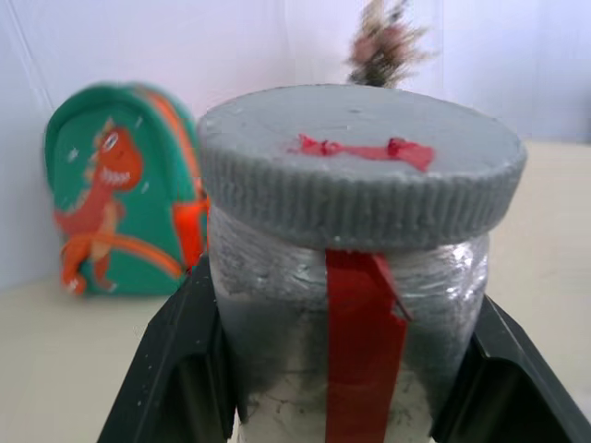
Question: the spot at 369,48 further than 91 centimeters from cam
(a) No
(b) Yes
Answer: (a)

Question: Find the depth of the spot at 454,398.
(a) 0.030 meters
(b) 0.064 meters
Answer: (b)

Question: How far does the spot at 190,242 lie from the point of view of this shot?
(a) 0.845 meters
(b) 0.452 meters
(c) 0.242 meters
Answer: (b)

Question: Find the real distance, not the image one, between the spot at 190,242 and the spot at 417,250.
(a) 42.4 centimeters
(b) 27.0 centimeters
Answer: (a)

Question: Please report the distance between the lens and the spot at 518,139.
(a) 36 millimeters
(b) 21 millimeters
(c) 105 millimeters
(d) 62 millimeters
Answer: (d)

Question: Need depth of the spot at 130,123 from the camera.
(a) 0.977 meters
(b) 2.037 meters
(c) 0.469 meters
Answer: (c)

